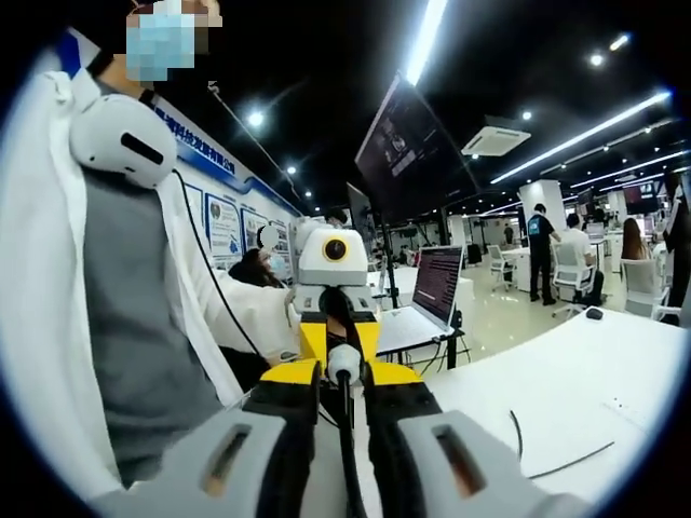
Prompt: Find which of the laptop at 437,284 and the spot at 343,272 lies farther from the camera.
Response: The laptop at 437,284 sits farther back.

Prompt: I want to know how far the spot at 449,81 is from the laptop at 437,284.
Response: It's about 224.3 centimeters.

Prompt: From the camera, how far is the spot at 244,251?
Response: I'd say 241.8 centimeters.

Prompt: Which sits in front relative to the camera, the spot at 485,257 or the spot at 356,328?
Response: The nearer one is the spot at 356,328.

Prompt: what depth is the spot at 236,112 at
Response: It's 189.9 centimeters away.

Prompt: Judging from the image, how far is the spot at 236,112 from the spot at 356,328?
Response: Best guess: 268.6 centimeters.

Prompt: Of the spot at 449,81 and the spot at 285,392, is the latter farther from the camera?
Response: No.

Prompt: How distant is the spot at 244,251 from the spot at 485,257?
Response: About 504.4 centimeters apart.

